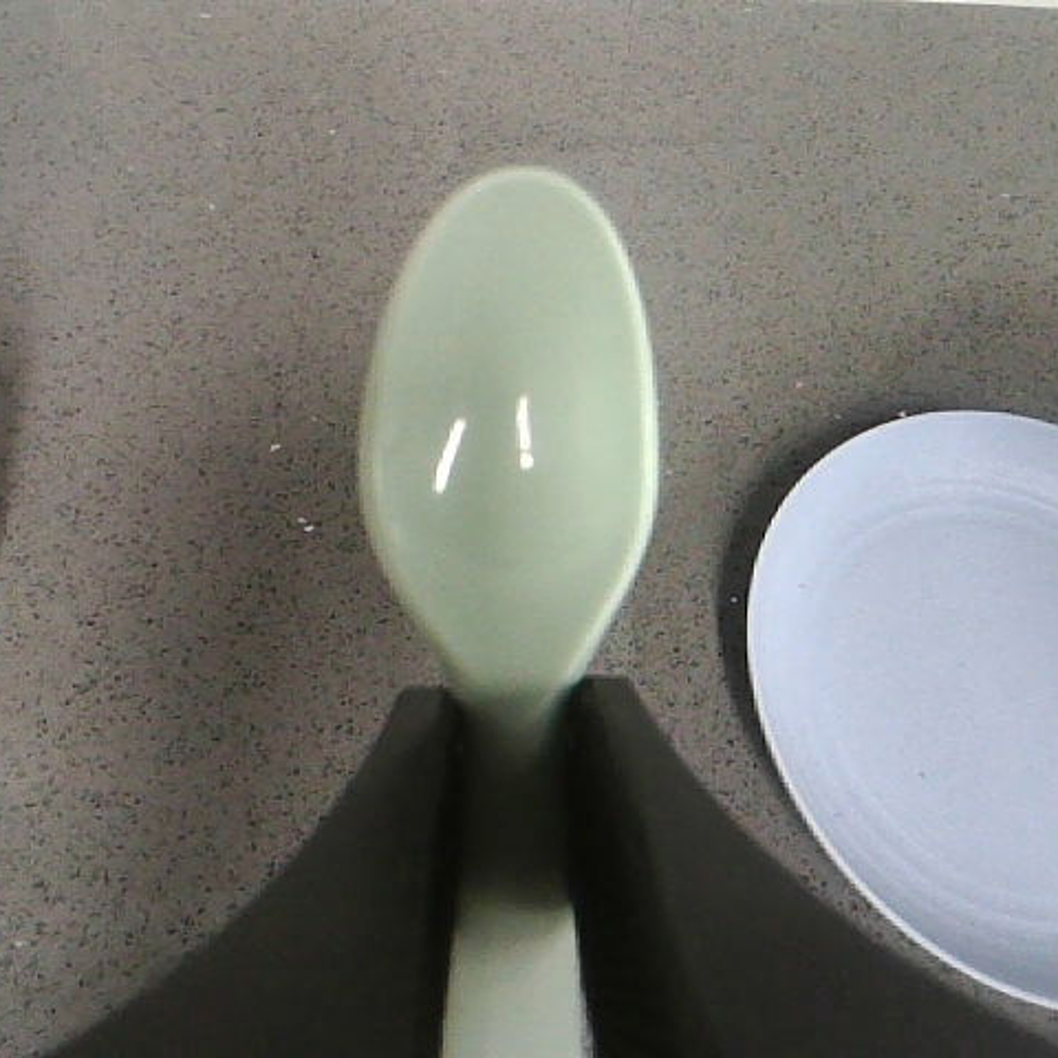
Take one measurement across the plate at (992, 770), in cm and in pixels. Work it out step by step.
Actual size: about 21.6 cm
Opposite edges: (992, 413), (992, 984)
Size in the image = 984 - 413 = 571 px
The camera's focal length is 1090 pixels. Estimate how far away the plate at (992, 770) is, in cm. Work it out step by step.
Depth = focal length * actual size / size in the image = 1090 * 21.6 / 571 = 41.2 cm
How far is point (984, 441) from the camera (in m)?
0.445
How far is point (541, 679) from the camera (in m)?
0.116
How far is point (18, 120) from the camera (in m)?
0.493
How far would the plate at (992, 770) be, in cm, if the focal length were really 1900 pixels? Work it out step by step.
Depth = focal length * actual size / size in the image = 1900 * 21.6 / 571 = 71.9 cm
